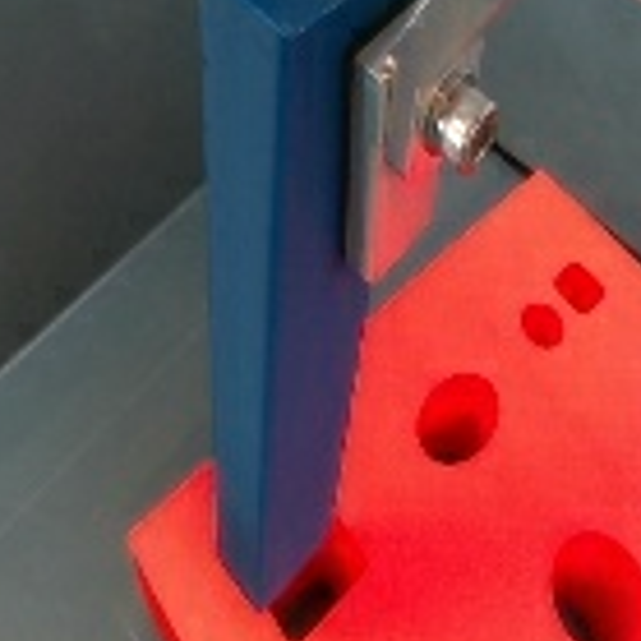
How much is the distance from the surface at (53, 638) to the surface at (592, 228) in cm? Use a full sentence. Measured in 3D, the distance from the surface at (53, 638) to the surface at (592, 228) is 26.8cm.
Tell me: the surface at (352, 472) or the surface at (592, 228), which is nearer the camera? Use a full sentence. Between the surface at (352, 472) and the surface at (592, 228), the one closer to the camera is the surface at (352, 472).
Check which of the surface at (182, 43) and the surface at (53, 638) is farther from the camera. Use a full sentence. In terms of distance to the camera, between the surface at (182, 43) and the surface at (53, 638) the larger belongs to the surface at (182, 43).
Find the distance between the surface at (182, 472) and the camera. Use cm. Use a full sentence. The camera is separated from the surface at (182, 472) by 32.0cm.
